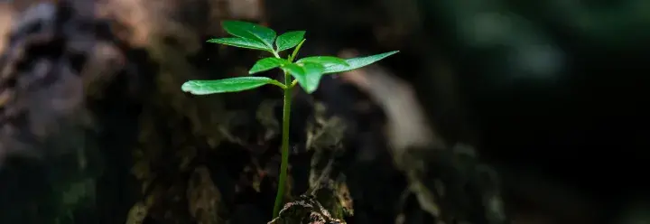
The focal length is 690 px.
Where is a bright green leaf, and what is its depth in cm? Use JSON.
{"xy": [226, 85], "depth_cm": 24.3}
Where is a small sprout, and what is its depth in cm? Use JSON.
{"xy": [289, 68], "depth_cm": 23.2}
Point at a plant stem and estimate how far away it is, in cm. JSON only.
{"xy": [283, 145], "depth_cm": 27.7}
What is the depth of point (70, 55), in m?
0.350
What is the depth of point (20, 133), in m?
0.326
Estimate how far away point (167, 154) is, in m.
0.339
